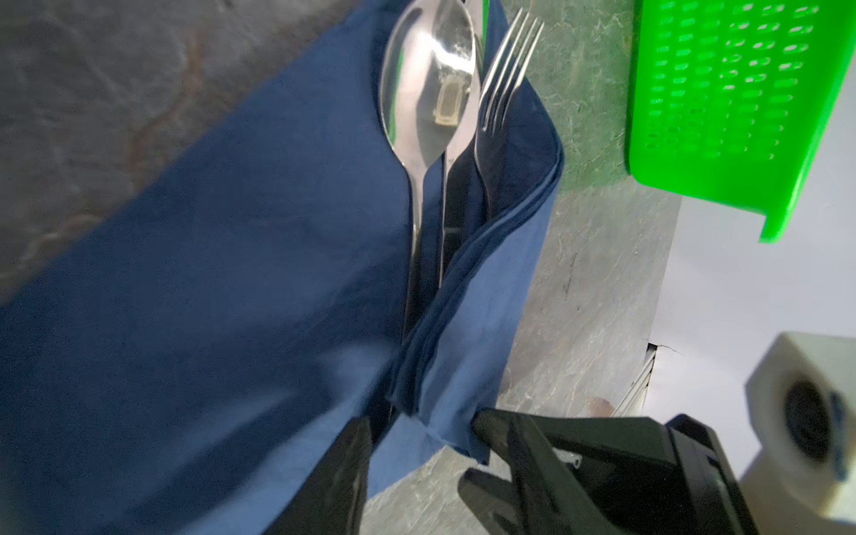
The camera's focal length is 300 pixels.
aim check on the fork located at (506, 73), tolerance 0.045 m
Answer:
no
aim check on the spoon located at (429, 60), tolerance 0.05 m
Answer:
no
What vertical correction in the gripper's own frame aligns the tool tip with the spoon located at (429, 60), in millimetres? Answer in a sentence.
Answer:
For the arm to point straight at the spoon located at (429, 60), its up/down shift in gripper coordinates is 98 mm up.
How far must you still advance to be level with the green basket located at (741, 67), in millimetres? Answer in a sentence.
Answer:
The remaining forward travel before the fingers are even with the green basket located at (741, 67) is 136 mm.
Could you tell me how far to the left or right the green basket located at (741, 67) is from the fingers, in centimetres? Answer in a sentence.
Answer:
The lateral offset of the green basket located at (741, 67) from the gripper fingertips is 17.9 cm right.
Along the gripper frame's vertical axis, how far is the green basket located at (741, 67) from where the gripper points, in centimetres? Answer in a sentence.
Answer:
In the gripper's own frame, the vertical correction needed to align with the green basket located at (741, 67) is 10.4 cm up.
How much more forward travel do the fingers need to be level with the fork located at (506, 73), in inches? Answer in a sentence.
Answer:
Along the gripper's pointing direction, the fork located at (506, 73) lies ahead of the fingertips by 3.3 in.
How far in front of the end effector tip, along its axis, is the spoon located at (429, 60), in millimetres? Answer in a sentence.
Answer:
The forward offset of the spoon located at (429, 60) from the gripper's fingertips along the tool axis is 46 mm.
